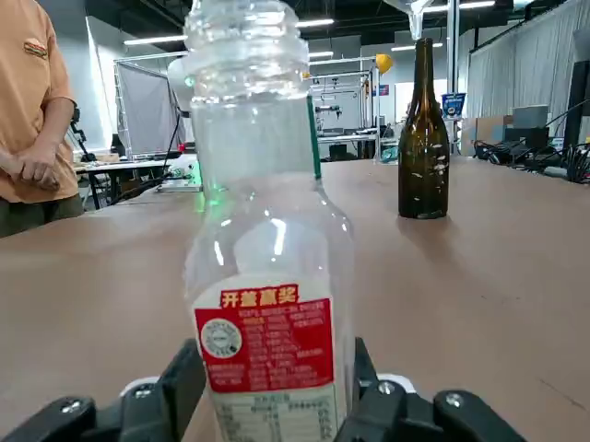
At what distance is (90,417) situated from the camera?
0.100m

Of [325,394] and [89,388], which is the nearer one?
[325,394]

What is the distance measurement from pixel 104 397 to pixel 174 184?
95.7cm

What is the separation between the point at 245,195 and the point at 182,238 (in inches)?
20.66

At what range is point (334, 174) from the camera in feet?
4.294

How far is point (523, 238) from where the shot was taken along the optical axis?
48.9 centimetres

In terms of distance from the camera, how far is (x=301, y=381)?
0.112 metres

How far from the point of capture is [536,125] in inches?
55.01

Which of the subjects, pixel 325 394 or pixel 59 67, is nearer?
pixel 325 394

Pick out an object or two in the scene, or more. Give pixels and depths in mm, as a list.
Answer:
- person (38, 120): 994 mm
- drink (267, 276): 105 mm

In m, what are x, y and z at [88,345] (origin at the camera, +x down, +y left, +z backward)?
(0.106, 0.178, -0.303)

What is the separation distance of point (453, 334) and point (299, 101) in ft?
0.802

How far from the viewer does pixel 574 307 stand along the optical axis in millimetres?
307

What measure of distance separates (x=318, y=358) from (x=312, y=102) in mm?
81

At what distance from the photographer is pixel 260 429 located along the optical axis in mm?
116

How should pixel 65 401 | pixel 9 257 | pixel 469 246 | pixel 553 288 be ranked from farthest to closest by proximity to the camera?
pixel 9 257 → pixel 469 246 → pixel 553 288 → pixel 65 401

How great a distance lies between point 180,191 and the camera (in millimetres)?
1142

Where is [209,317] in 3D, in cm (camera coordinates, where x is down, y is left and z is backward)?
(2.9, 2.6, -10.8)
